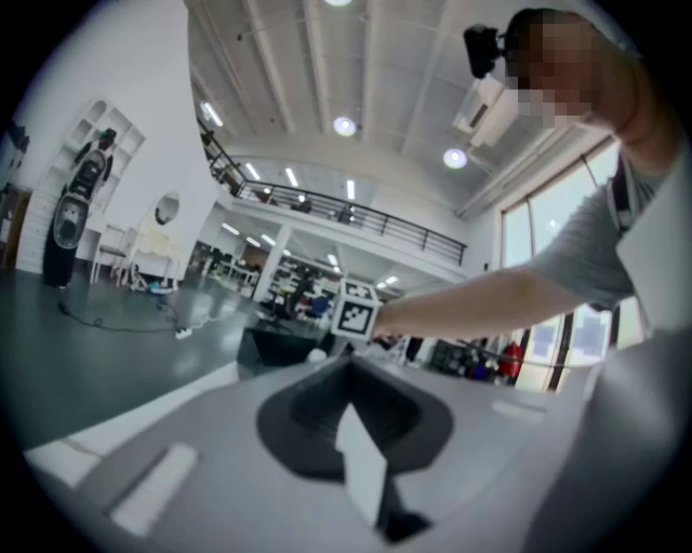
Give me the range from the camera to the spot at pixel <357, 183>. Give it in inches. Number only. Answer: 238.8
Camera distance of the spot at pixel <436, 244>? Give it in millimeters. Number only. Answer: 4402
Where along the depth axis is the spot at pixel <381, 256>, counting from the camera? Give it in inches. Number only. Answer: 164.3
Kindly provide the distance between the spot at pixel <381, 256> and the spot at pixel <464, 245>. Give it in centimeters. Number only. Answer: 265.6
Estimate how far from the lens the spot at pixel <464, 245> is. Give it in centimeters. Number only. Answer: 421.8
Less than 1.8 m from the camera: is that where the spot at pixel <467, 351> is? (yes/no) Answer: No.
